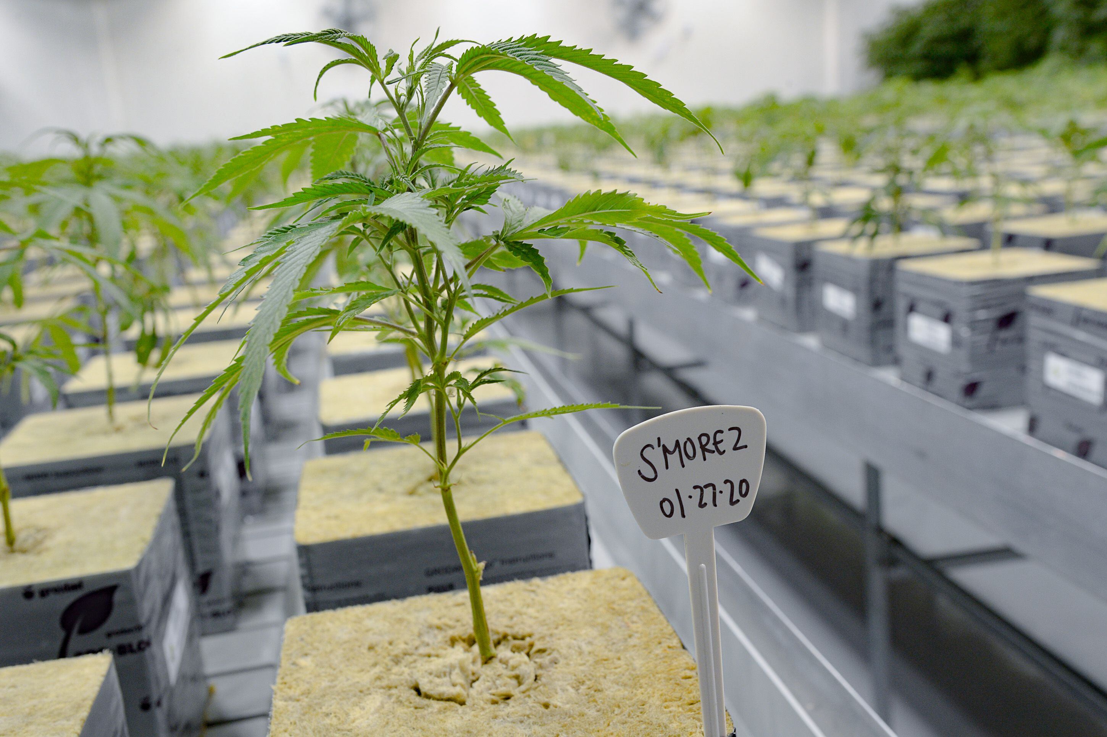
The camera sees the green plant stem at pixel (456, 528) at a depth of 20.2 in.
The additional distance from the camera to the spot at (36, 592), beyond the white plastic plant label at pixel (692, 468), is 7.0 in.
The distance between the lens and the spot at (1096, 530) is 28.4 in.
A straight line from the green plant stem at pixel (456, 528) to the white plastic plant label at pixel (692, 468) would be 4.9 in long.
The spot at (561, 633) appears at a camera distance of 21.8 in.
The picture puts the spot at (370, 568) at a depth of 25.5 in.
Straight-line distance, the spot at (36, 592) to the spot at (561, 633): 11.2 in.
